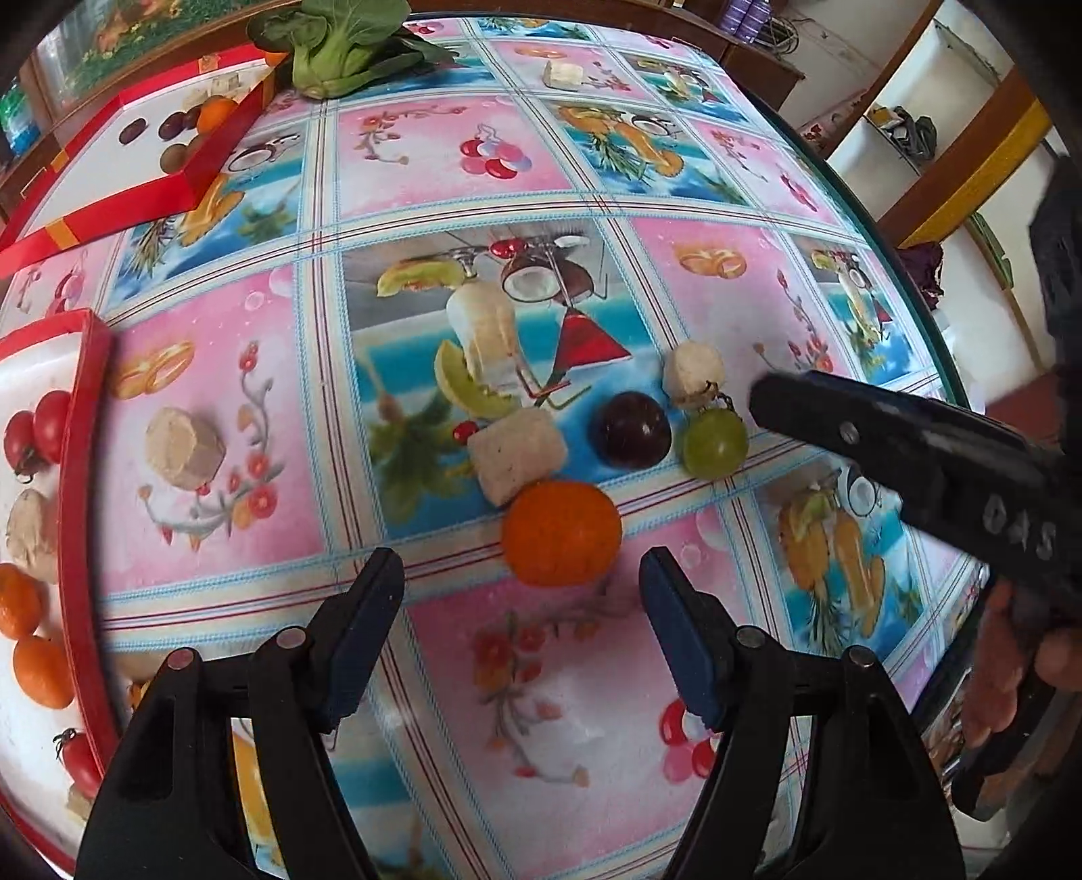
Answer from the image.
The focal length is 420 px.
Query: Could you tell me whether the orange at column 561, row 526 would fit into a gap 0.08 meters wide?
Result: Yep
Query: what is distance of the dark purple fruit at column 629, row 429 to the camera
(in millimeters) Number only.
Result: 134
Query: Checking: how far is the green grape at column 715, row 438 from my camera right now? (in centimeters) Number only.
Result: 14.1
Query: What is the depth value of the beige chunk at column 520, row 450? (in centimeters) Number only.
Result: 12.3
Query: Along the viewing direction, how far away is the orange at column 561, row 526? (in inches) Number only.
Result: 4.3
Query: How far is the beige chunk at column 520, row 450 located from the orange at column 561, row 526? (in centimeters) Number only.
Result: 2.7
